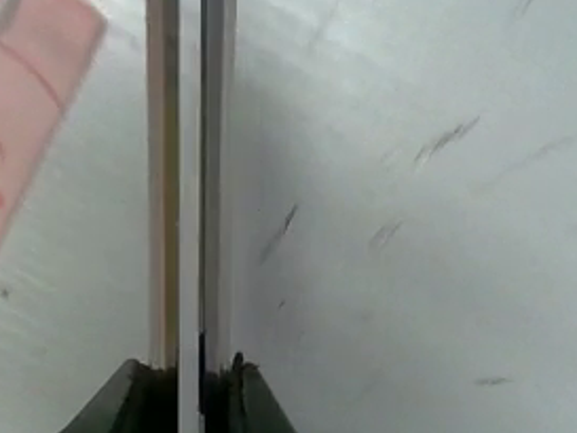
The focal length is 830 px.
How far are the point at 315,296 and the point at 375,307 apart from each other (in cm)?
1.4

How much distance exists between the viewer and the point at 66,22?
180 millimetres

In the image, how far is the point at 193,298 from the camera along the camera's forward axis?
0.193m

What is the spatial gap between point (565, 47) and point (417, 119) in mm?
36

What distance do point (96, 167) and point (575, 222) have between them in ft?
0.367

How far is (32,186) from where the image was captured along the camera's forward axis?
18.5 cm

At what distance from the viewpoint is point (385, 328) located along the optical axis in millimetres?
199

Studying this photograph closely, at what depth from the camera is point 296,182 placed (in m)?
0.191

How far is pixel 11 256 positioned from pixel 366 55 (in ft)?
0.303

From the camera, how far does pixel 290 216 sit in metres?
0.192

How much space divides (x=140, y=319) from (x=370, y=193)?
0.201ft

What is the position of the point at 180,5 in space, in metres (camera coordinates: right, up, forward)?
(-0.024, 0.045, 0.182)

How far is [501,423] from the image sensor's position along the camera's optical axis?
0.674 feet

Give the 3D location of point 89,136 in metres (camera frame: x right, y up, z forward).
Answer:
(-0.045, 0.018, 0.185)

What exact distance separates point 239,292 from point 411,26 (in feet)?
0.232

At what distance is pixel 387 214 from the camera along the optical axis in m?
0.194

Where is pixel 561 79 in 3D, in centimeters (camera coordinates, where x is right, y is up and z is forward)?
(6.1, 3.0, 19.3)

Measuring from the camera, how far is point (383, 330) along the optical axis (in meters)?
0.199

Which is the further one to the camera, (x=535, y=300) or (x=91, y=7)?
(x=535, y=300)
